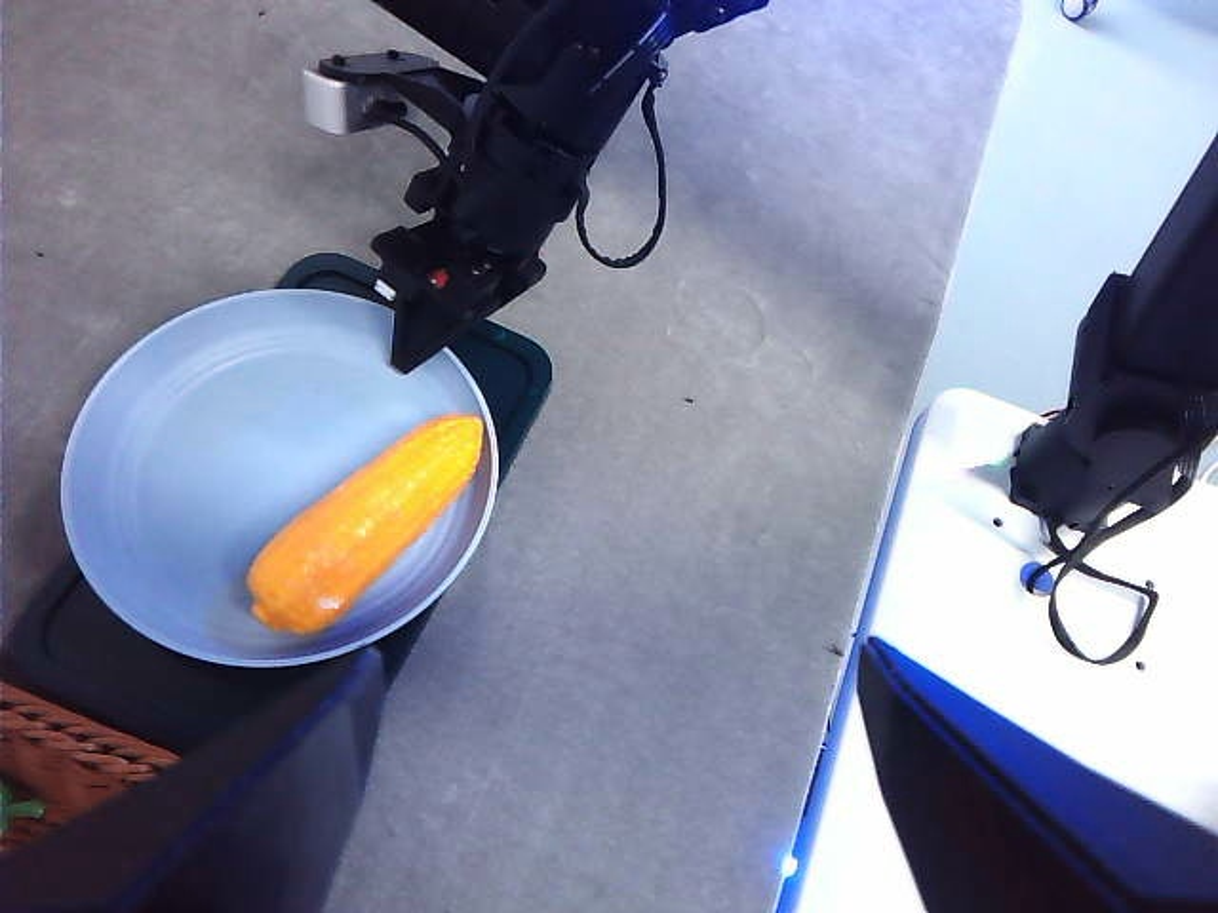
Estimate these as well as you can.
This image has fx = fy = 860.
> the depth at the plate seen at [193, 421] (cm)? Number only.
45.1
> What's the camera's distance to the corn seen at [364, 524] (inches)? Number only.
15.8
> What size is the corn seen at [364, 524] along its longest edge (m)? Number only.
0.139
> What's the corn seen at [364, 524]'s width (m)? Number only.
0.046
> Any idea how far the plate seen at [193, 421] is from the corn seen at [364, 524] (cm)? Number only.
12.5
